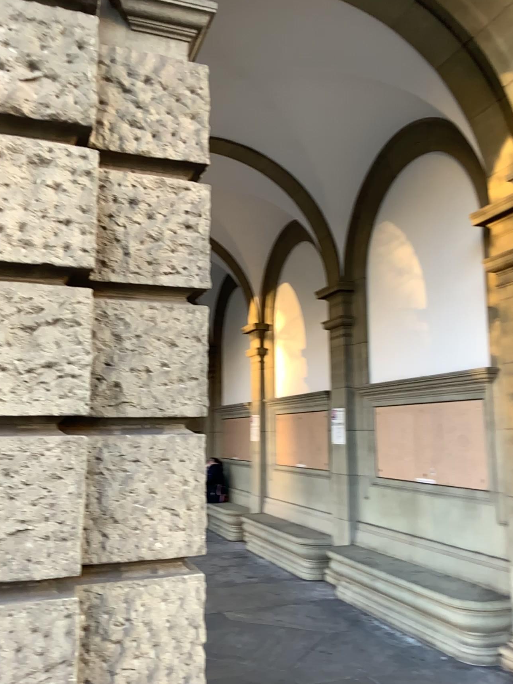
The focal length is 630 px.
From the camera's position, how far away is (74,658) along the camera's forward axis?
2.00m

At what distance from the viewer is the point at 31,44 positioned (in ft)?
7.24

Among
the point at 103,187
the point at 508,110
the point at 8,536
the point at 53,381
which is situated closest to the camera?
the point at 8,536

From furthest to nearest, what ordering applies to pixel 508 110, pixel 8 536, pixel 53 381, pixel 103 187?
pixel 508 110 → pixel 103 187 → pixel 53 381 → pixel 8 536

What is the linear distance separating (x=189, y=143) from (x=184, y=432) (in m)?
1.14

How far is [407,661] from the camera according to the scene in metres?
4.61

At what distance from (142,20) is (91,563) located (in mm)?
2126

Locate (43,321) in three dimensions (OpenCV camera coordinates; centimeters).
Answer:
(-71, -7, 211)

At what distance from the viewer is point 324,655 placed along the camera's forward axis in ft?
15.5

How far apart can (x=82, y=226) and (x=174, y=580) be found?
1315 mm

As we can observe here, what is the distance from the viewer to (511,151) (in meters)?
4.44

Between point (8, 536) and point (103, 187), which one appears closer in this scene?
point (8, 536)

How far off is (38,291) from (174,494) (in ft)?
2.88

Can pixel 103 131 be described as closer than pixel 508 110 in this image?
Yes

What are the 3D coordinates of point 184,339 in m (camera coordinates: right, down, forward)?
(-0.28, -0.01, 2.43)

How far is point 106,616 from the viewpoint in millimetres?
2176

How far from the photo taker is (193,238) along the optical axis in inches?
97.9

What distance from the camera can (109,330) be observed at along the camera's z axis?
7.67 feet

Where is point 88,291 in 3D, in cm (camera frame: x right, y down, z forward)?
(-61, -18, 230)

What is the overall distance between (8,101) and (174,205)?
68 centimetres

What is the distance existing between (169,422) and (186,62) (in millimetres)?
1487

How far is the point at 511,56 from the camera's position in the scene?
4210mm

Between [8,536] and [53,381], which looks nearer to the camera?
[8,536]
